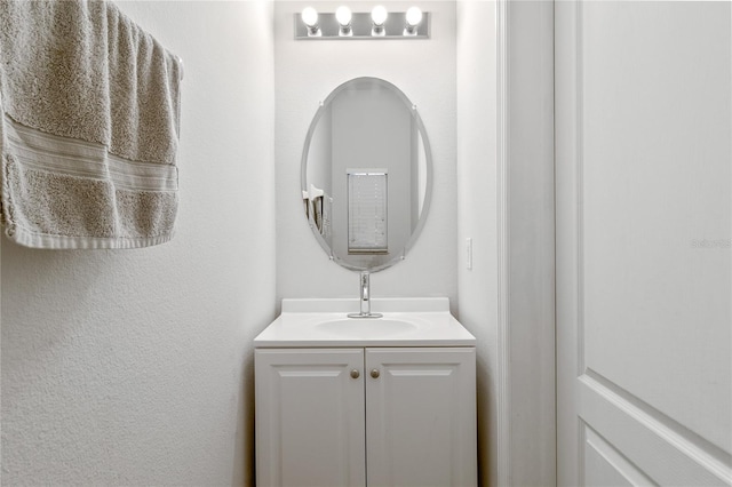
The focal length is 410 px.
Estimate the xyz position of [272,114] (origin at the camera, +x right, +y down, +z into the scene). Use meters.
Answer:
(-0.42, -0.59, 1.85)

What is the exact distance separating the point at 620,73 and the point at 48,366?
3.62 ft

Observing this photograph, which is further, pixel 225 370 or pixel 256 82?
pixel 256 82

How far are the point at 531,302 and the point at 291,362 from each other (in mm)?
777

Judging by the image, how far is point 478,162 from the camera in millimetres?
1435

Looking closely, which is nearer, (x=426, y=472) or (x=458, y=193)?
(x=426, y=472)

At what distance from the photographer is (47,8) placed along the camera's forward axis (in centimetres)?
50

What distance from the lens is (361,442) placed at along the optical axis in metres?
1.34

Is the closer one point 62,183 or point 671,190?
point 62,183

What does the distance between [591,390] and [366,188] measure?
1237mm

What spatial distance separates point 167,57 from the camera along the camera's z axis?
2.37 feet

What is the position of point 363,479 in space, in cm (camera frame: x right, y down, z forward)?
(-1, 78, 134)

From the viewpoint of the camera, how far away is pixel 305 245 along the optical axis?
1881 mm

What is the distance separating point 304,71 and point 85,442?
1670mm

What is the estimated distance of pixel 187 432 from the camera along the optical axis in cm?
96

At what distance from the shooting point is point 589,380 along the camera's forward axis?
949 millimetres

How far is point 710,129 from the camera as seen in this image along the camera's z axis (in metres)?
0.60

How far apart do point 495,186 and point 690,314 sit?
63 centimetres

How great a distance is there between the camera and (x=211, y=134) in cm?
112

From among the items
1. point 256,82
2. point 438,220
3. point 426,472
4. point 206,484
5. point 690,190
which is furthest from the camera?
point 438,220

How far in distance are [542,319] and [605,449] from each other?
33 centimetres

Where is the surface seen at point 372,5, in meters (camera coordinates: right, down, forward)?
(0.03, -1.09, 1.86)

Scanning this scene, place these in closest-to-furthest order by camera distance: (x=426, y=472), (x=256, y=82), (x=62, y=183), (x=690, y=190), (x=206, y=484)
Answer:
(x=62, y=183) → (x=690, y=190) → (x=206, y=484) → (x=426, y=472) → (x=256, y=82)
